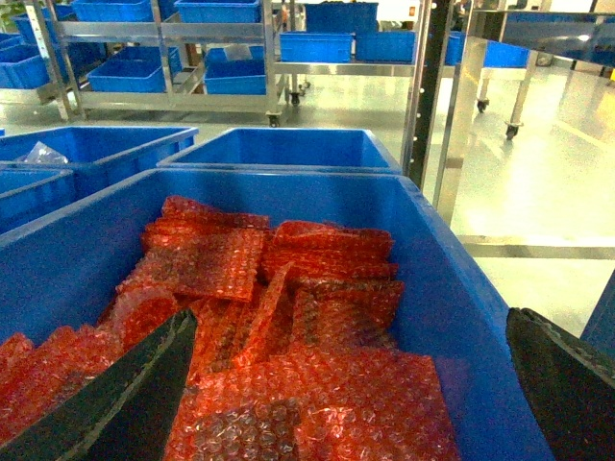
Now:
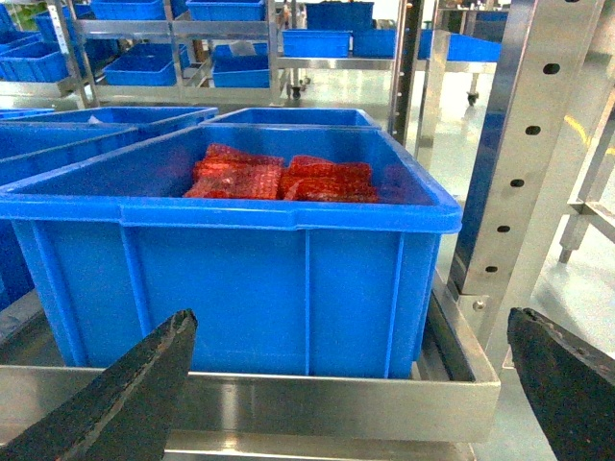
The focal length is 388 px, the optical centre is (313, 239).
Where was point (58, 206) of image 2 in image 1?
out of view
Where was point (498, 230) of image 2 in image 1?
out of view
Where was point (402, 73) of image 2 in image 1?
[422, 91]
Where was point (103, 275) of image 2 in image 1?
out of view
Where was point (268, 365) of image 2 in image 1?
out of view
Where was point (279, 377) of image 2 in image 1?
out of view
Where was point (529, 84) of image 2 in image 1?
out of view
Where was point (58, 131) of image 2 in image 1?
out of view
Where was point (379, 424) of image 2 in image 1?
out of view
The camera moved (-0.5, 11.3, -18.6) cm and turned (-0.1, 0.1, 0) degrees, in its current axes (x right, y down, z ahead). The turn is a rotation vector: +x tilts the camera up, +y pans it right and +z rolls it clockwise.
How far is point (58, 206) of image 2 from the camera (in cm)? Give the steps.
Match in image 1: out of view, so can't triangulate
Depth by eye ≈ 26.8 cm
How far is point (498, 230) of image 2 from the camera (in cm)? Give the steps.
Match in image 1: out of view, so can't triangulate
Depth by eye ≈ 38.0 cm
